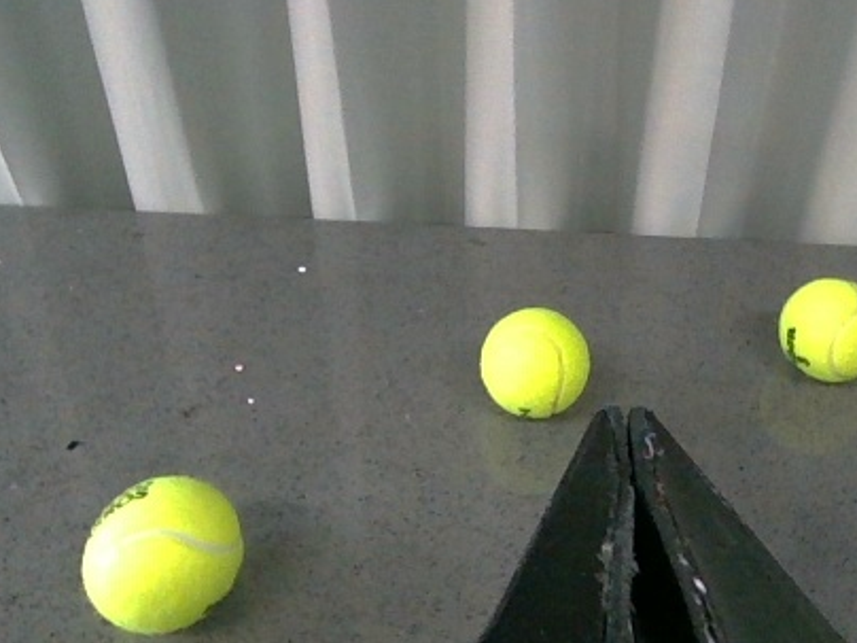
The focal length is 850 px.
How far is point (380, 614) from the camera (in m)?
0.40
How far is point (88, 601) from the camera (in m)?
0.40
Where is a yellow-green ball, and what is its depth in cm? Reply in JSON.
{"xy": [834, 327], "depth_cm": 54.3}
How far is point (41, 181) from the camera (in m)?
0.75
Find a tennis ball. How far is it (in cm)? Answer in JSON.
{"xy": [164, 548], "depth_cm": 36.3}
